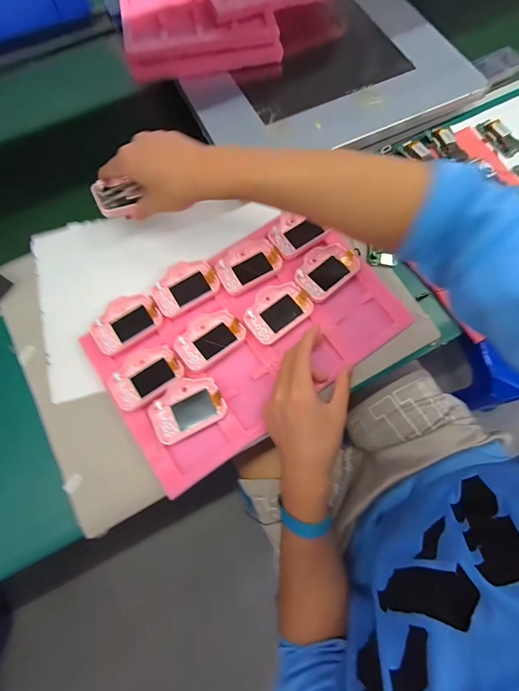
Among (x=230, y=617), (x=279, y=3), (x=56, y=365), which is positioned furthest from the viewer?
(x=230, y=617)

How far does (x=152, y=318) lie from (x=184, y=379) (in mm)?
92

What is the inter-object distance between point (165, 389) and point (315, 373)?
0.599 feet

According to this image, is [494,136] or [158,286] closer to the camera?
[158,286]

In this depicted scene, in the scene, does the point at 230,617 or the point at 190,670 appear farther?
the point at 230,617

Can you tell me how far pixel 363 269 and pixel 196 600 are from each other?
1538 millimetres

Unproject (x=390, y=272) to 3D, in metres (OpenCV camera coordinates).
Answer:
(0.179, -0.099, 0.449)

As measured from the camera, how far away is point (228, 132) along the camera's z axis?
1.522 feet

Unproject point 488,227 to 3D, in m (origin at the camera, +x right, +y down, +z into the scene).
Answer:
(0.173, -0.090, 0.251)

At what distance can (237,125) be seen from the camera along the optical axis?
46.6cm

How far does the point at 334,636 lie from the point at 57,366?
0.442 meters

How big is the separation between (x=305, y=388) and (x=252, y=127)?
0.384 meters

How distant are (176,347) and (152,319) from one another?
0.054m

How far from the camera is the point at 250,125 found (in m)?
0.465

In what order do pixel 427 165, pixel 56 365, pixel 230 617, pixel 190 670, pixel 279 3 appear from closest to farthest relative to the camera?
pixel 427 165 → pixel 56 365 → pixel 279 3 → pixel 190 670 → pixel 230 617

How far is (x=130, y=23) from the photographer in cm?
49.0

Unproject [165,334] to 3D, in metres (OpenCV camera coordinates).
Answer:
(-0.121, -0.014, 0.413)

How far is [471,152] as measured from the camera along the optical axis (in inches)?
19.57

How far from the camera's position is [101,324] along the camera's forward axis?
40.2 cm

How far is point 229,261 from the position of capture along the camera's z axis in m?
0.434

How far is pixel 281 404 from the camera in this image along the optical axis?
1.120ft

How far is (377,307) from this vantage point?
1.395 feet

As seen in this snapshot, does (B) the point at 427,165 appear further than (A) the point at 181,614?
No
